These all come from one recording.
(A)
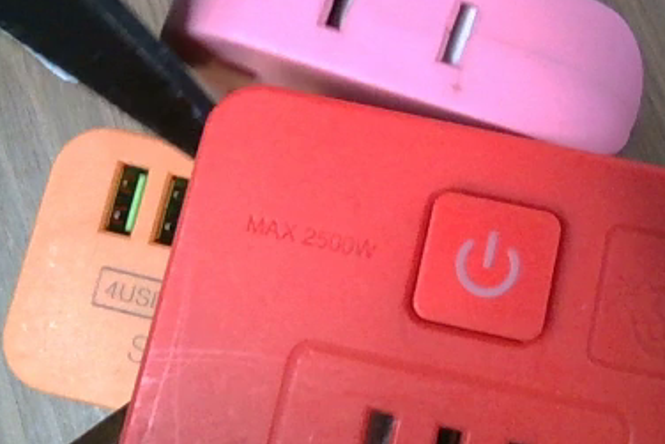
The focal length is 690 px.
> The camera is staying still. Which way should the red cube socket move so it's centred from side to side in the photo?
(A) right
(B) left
(B) left
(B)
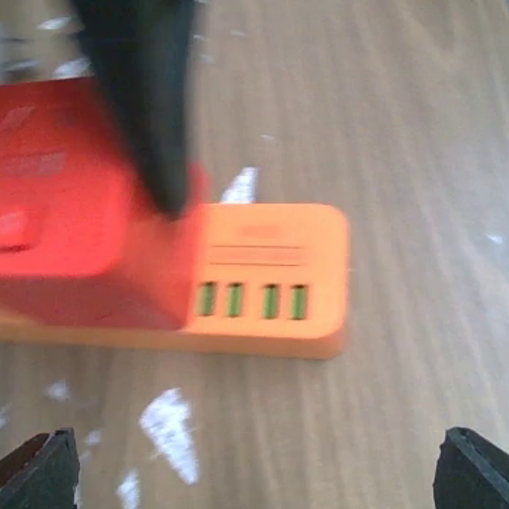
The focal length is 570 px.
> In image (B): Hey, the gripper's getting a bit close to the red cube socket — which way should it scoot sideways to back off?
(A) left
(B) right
(B) right
